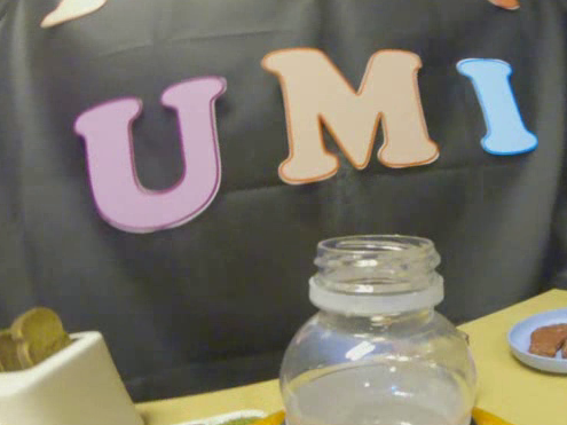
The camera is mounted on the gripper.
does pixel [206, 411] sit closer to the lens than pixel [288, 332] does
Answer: Yes
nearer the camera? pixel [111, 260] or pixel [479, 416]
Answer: Pixel [479, 416]
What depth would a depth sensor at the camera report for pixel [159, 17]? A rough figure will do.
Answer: Approximately 28 inches
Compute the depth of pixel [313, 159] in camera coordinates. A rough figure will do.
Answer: Approximately 28 inches
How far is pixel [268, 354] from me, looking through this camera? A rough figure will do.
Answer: Approximately 26 inches
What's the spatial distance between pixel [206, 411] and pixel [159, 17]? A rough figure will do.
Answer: Approximately 34 inches
